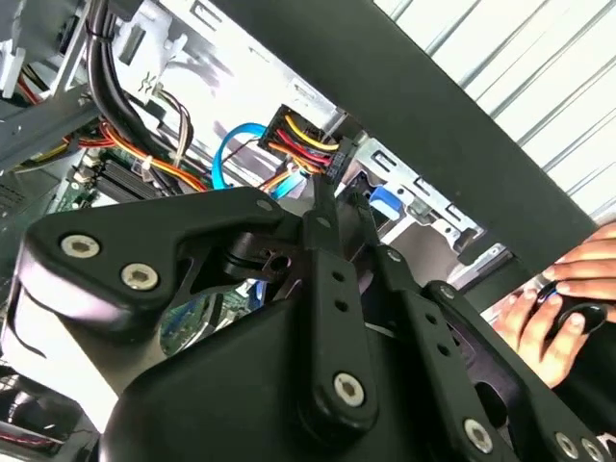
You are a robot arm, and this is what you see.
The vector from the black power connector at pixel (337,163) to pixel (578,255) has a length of 34.8 centimetres.
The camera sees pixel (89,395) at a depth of 6.7 centimetres.
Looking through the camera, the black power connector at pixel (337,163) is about 15.5 centimetres away.
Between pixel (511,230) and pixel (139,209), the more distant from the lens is pixel (511,230).
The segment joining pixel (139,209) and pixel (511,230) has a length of 16.5 centimetres.
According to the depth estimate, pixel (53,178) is 35.3 centimetres from the camera.
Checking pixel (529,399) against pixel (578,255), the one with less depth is pixel (529,399).
